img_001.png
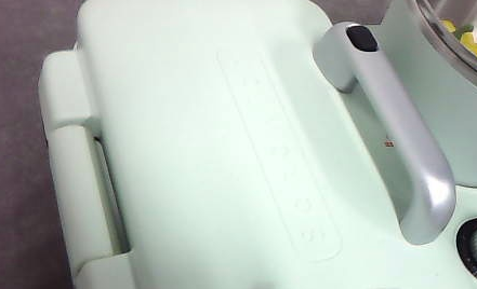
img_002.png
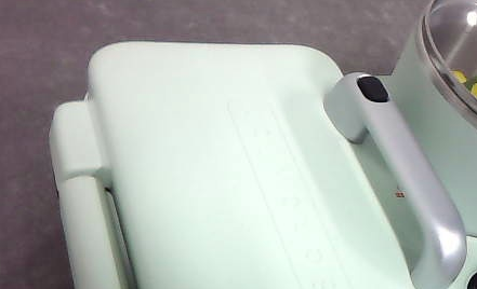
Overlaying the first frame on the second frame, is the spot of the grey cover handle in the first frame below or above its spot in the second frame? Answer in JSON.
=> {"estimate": "above"}
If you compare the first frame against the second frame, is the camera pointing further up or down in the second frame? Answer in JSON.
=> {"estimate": "up"}
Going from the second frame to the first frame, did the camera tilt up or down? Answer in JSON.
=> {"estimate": "down"}
